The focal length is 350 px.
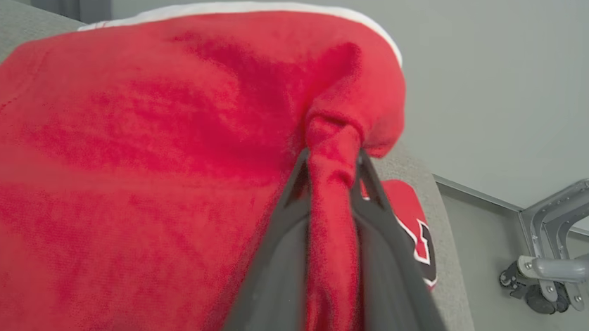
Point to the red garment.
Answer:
(100, 169)

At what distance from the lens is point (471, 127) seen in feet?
2.091

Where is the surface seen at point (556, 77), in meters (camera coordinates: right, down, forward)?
(0.437, -0.146, 0.513)

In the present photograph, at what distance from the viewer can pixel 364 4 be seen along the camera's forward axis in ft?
1.495

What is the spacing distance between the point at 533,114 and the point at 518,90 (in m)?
0.080

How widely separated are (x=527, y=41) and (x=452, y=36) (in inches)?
4.55

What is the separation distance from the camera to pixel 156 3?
1.617 feet

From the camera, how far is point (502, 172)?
2.403ft

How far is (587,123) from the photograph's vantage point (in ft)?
1.867

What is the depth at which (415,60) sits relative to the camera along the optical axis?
0.526 metres

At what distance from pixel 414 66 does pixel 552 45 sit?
0.692 ft

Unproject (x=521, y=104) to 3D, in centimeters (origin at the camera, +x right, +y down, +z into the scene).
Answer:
(41.1, -11.1, 57.2)

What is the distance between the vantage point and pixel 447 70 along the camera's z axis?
0.534 m

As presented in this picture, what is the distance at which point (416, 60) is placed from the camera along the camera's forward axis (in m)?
0.526

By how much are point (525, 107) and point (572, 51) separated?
0.422 ft
